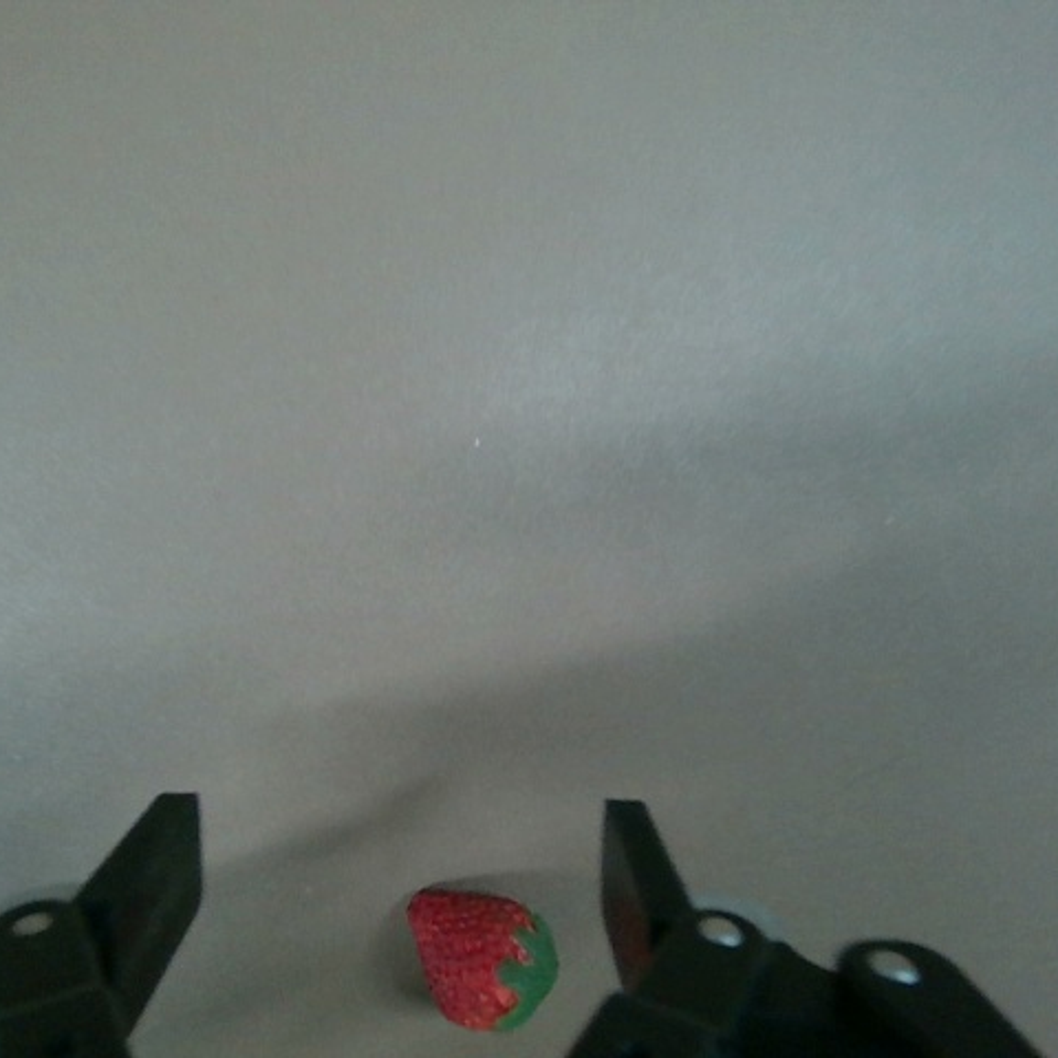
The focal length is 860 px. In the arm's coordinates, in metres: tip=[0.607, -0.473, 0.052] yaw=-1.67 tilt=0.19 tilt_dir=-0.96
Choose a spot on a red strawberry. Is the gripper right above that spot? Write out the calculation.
Red strawberry: pixel (483, 948)
Where the gripper would land: (384, 787)
Offset right in the picture: about 0.022 m
Offset up in the picture: about -0.035 m
Picture right, in the arm's axes = (cos(yaw), sin(yaw)) = (cos(-1.67), sin(-1.67)) = (-0.099, -0.995)
Picture up, in the arm's axes = (-sin(yaw), cos(yaw)) = (0.995, -0.099)
Move = offset right * picture right + offset up * picture up = 0.022 * (-0.099, -0.995) + (-0.035) * (0.995, -0.099) = (-0.037, -0.018) m
New position = tip + move = (0.607, -0.473) + (-0.037, -0.018) = (0.570, -0.491) m
Length of the move = sqrt((-0.037)^2 + (-0.018)^2) = 0.041 m
Lined up (within 0.02 m)? 0.041 >= 0.02, so no
